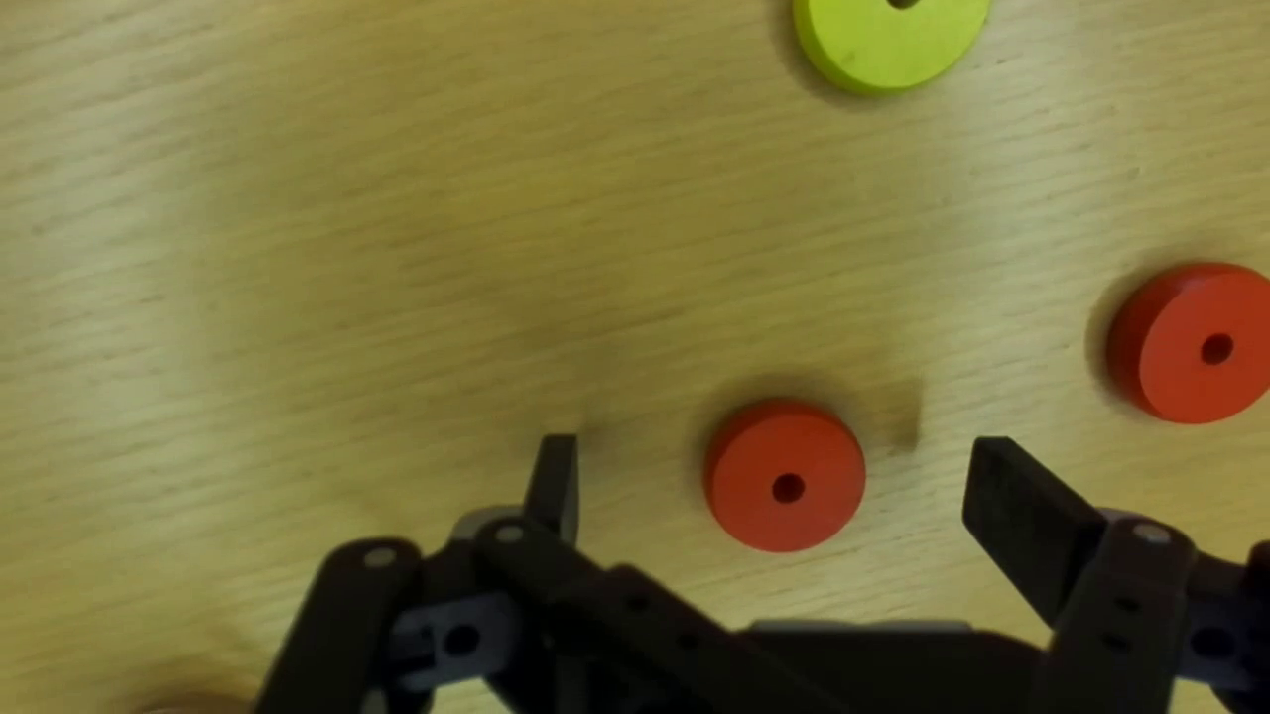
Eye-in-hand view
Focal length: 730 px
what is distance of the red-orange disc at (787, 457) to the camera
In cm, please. 16.4 centimetres
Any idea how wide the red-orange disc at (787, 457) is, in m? 0.037 metres
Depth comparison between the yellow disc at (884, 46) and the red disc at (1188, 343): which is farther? the red disc
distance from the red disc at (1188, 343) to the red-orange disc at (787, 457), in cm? 9.2 centimetres
